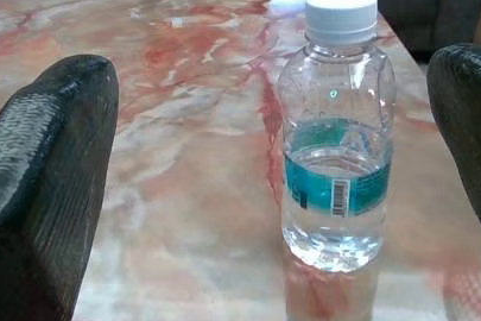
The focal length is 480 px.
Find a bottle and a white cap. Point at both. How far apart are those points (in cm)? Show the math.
Bottle: pixel (337, 89), depth ≈ 20.4 cm
White cap: pixel (340, 17), depth ≈ 19.0 cm
Offset in the image plane ≈ 2.8 cm
Depth offset = 20.4 - 19.0 = 1.4 cm
Total distance = √(offset in the image plane² + depth offset²) = √(2.8² + 1.4²) = 3.1 cm
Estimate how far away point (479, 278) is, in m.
0.233
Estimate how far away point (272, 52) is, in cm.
52.1
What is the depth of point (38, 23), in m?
0.727
